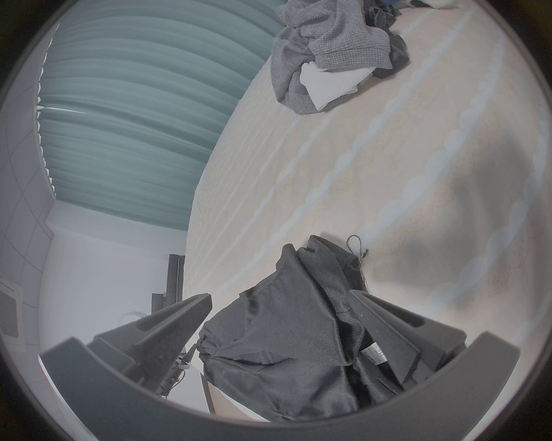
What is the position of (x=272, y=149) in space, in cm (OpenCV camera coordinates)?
(-0.7, -14.6, 28.8)

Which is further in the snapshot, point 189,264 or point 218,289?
point 189,264

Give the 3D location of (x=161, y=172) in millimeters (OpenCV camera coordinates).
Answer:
(-1311, -551, 1412)

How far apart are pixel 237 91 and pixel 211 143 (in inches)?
22.22

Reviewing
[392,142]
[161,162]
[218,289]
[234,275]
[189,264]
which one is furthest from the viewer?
[161,162]

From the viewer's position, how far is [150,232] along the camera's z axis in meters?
1.950

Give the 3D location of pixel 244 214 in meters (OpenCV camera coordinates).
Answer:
(-0.066, -0.013, 0.319)

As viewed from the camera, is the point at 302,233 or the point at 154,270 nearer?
the point at 302,233

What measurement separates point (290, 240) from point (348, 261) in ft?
0.291

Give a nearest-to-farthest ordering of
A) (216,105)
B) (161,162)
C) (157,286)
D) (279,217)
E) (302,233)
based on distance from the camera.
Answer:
1. (302,233)
2. (279,217)
3. (216,105)
4. (161,162)
5. (157,286)

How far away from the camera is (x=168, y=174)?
1.457 meters

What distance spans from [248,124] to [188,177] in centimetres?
146.1

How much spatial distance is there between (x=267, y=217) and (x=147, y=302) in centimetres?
251.1

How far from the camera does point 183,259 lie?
6.919 feet

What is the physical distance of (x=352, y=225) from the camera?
0.438ft

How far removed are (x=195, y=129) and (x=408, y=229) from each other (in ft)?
5.339

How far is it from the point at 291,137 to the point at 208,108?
131.1 cm

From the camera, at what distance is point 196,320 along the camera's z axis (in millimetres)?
69

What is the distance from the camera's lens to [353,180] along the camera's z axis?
14.0 centimetres

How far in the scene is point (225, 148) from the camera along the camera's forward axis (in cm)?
67.4

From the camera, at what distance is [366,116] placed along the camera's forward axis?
5.30 inches

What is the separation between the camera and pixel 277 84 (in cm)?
22.6

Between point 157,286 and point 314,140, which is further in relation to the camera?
point 157,286
